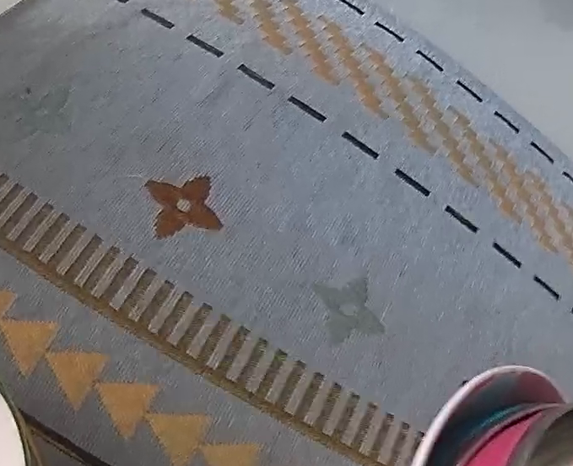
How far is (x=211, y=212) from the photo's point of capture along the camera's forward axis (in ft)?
0.873

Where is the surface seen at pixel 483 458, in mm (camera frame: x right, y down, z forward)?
(65, 75, 152)

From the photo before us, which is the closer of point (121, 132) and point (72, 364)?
point (72, 364)

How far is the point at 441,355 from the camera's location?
10.71 inches

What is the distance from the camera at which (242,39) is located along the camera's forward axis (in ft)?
1.083

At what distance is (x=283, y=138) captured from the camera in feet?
0.995

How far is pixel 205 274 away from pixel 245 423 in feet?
0.239

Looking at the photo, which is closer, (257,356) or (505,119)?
(257,356)

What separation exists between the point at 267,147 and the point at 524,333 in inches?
7.75

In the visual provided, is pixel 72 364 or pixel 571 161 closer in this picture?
pixel 72 364

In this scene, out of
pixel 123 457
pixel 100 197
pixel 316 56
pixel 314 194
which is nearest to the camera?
pixel 123 457

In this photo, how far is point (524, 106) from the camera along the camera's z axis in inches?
16.44

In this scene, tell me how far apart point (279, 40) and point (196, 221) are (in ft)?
0.502

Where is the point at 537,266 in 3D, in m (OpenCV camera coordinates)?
(0.174, 0.019, 0.332)

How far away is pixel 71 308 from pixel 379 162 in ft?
0.650

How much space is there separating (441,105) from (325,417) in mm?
249

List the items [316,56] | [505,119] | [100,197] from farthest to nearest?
1. [505,119]
2. [316,56]
3. [100,197]

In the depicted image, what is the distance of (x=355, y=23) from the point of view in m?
0.380

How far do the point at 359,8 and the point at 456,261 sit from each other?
8.81 inches

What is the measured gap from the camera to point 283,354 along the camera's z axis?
0.243m

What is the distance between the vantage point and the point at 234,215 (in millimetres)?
269

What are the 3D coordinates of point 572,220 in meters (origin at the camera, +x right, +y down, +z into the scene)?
(0.226, -0.018, 0.373)

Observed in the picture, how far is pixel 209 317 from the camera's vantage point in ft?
0.789
